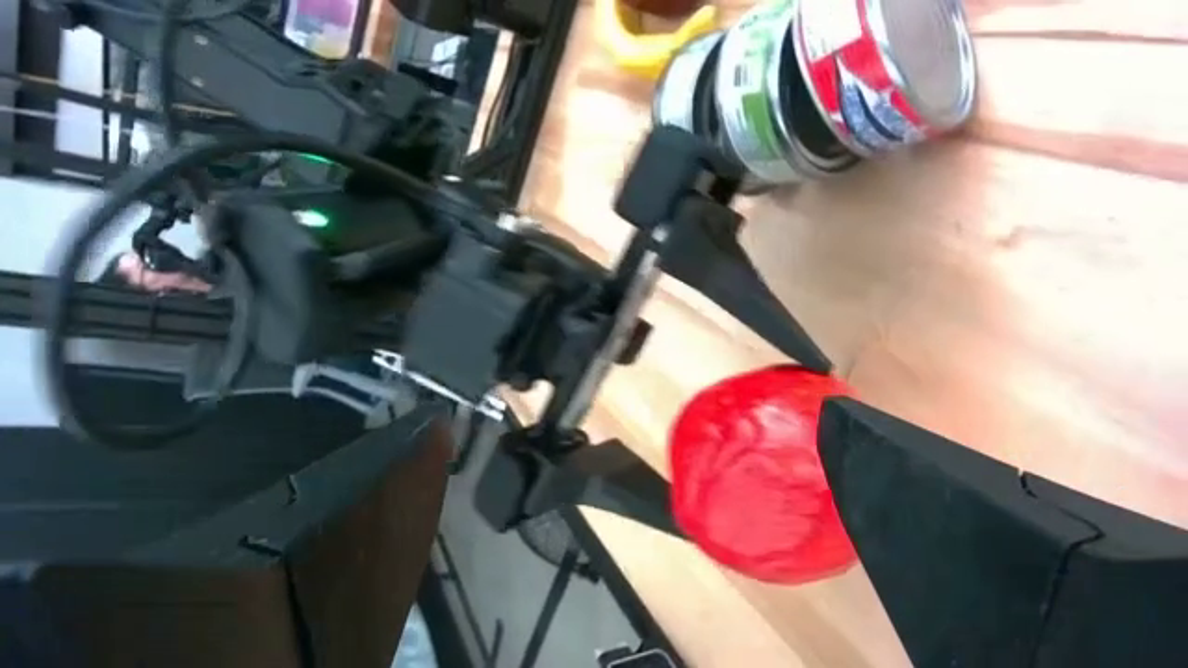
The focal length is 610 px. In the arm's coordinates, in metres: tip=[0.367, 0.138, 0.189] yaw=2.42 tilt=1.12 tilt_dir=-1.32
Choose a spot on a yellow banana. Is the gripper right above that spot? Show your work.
Yellow banana: pixel (641, 52)
Where the gripper would land: (1119, 433)
Offset right in the image ≈ -0.224 m
Offset up in the image ≈ 0.265 m
Image right, in the arm's axes = (cos(yaw), sin(yaw)) = (cos(2.42), sin(2.42)) = (-0.751, 0.661)
Image up, in the arm's axes = (-sin(yaw), cos(yaw)) = (-0.661, -0.751)
Move = offset right × image right + offset up × image up = -0.224 × (-0.751, 0.661) + 0.265 × (-0.661, -0.751) = (-0.007, -0.347) m
Target = tip + move = (0.367, 0.138) + (-0.007, -0.347) = (0.360, -0.209) m
Distance to move = √((-0.007)² + (-0.347)²) = 0.347 m
Lined up (within 0.02 m)? 0.347 ≥ 0.02, so no
